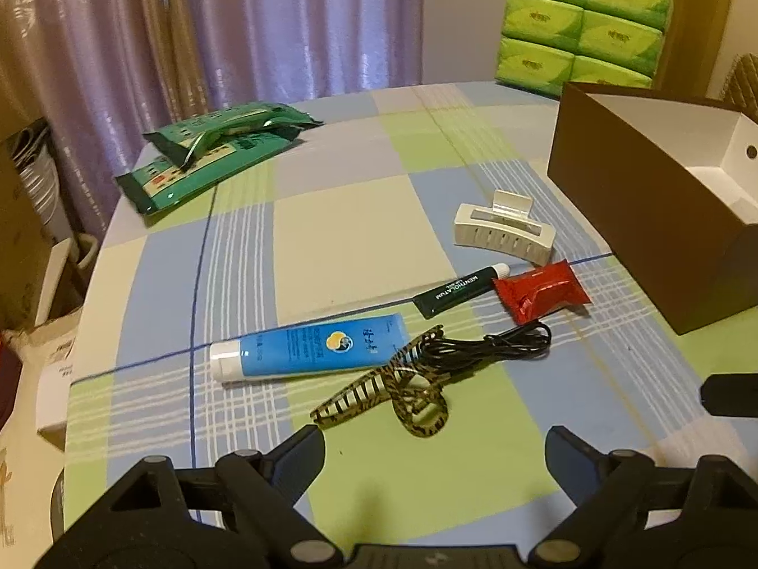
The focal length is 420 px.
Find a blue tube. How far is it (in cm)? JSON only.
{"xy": [370, 341], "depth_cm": 29.2}
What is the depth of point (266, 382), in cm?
27.0
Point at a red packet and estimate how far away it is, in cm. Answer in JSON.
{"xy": [551, 287], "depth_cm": 30.1}
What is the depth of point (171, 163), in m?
0.398
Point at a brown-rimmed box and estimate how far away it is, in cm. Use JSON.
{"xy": [713, 214], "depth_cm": 24.0}
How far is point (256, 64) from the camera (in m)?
1.125
